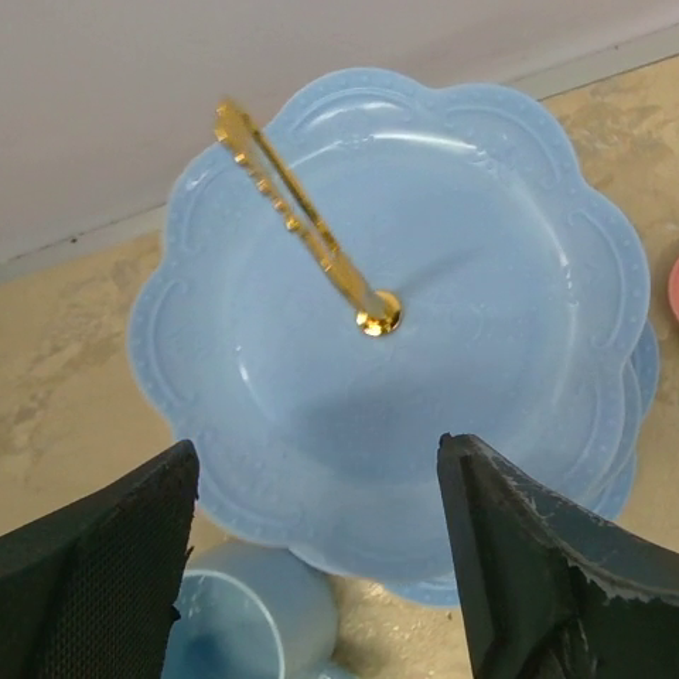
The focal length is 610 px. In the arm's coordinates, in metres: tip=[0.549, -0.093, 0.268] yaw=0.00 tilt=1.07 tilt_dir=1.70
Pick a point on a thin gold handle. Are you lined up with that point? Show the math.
Thin gold handle: pixel (378, 304)
Where the gripper would land if it went straight down: (361, 454)
Error right in the picture ~ 0.007 m
Error up in the picture ~ 0.046 m
Picture right, in the arm's axes = (cos(yaw), sin(yaw)) = (cos(0.00), sin(0.00)) = (1.000, 0.000)
Picture up, in the arm's axes = (-sin(yaw), cos(yaw)) = (0.000, 1.000)
Move = error right * picture right + error up * picture up = 0.007 * (1.000, 0.000) + 0.046 * (0.000, 1.000) = (0.007, 0.046) m
Goal = tip + move = (0.549, -0.093) + (0.007, 0.046) = (0.556, -0.047) m
Distance to move = sqrt(0.007**2 + 0.046**2) = 0.047 m
Lined up (within 0.02 m)? 0.047 >= 0.02, so no
